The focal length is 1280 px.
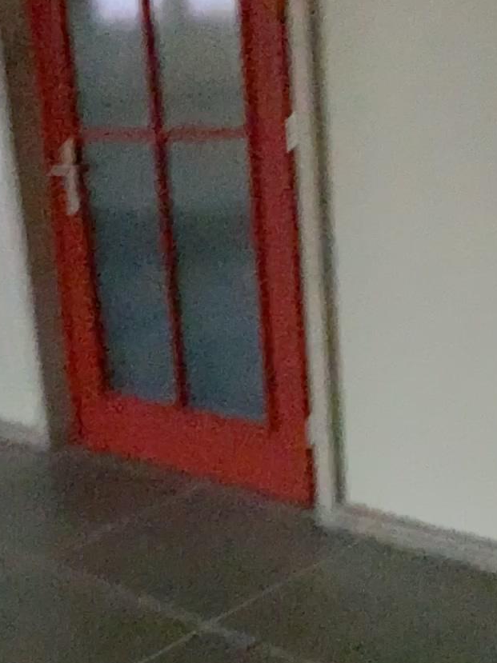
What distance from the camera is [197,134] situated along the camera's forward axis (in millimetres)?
3807

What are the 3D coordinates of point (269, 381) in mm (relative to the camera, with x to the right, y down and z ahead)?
(60, 147, 3770)

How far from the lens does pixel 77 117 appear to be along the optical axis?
13.7 feet

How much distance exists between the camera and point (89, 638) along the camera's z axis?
306cm

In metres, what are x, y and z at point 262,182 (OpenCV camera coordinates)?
(0.04, -0.42, 3.62)

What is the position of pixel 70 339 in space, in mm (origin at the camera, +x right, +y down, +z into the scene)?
(-612, 26, 4378)

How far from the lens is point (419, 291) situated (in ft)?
10.8

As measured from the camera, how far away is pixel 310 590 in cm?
324

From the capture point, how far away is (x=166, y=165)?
389cm

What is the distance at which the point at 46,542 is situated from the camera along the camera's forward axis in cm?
364

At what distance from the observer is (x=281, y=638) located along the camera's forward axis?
2997mm

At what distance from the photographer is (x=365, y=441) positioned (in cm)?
352
